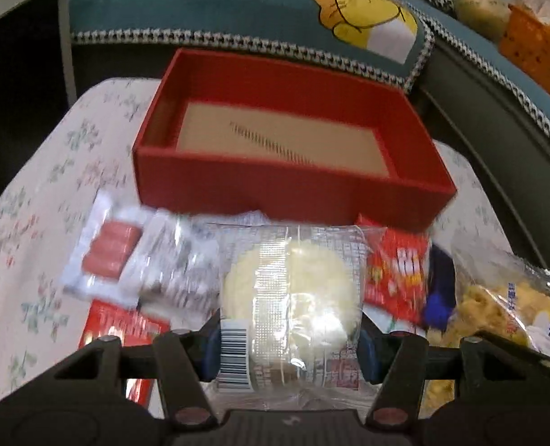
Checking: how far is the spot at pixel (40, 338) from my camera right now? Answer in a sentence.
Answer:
That's 19.3 cm.
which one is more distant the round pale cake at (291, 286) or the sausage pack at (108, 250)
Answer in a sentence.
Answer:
The sausage pack is farther.
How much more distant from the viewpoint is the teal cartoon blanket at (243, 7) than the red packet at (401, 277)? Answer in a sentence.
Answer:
My estimate is 21.6 cm.
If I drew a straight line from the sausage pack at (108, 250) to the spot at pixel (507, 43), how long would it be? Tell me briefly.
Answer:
Somewhere around 75.5 cm.
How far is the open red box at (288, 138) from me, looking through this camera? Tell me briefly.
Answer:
38.0 cm, roughly.
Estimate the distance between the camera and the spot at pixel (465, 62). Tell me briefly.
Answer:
51.0 cm or so.
